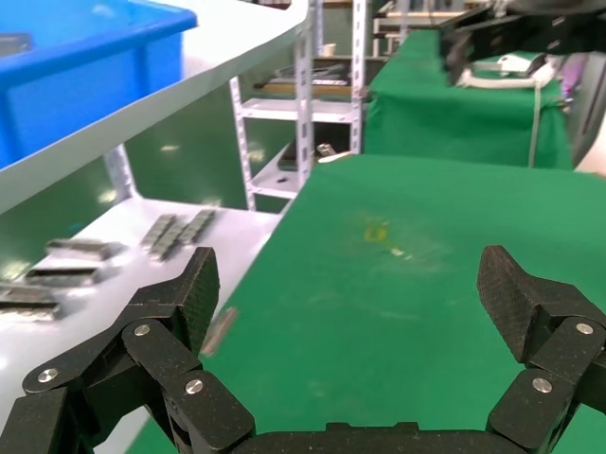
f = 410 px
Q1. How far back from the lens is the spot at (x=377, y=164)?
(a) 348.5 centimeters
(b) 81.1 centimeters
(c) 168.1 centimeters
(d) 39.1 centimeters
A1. (b)

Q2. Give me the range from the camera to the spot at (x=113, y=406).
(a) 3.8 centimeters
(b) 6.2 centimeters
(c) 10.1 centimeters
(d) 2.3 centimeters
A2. (c)

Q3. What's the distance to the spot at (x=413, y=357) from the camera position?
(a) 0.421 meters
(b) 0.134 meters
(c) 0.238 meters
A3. (a)

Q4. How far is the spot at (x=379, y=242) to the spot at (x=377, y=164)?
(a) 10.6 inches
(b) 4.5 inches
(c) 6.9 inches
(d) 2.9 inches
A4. (a)

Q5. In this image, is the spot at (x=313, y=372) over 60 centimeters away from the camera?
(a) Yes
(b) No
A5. (b)

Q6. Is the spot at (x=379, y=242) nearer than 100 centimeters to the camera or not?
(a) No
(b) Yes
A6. (b)

